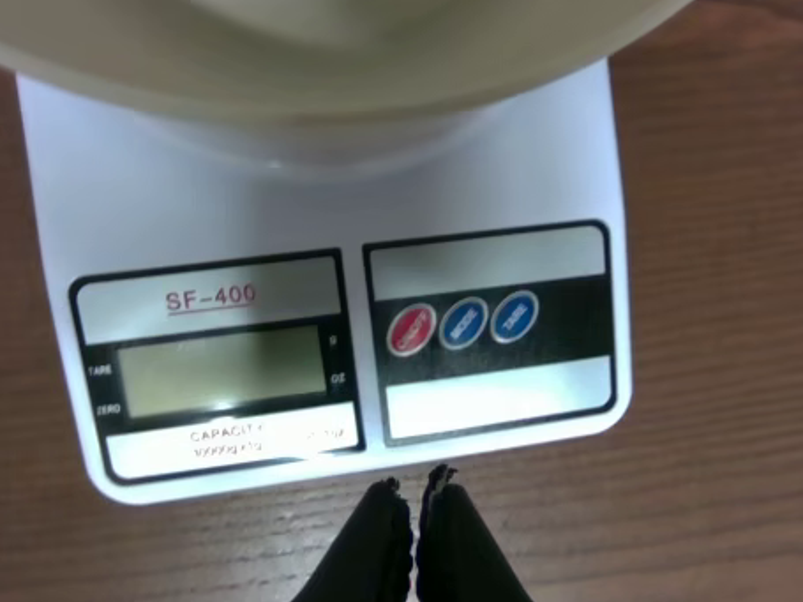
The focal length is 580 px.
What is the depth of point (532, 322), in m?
0.16
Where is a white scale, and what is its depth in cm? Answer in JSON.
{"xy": [320, 327], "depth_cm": 15.2}
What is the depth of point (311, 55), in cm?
12.8
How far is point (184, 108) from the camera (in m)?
0.07
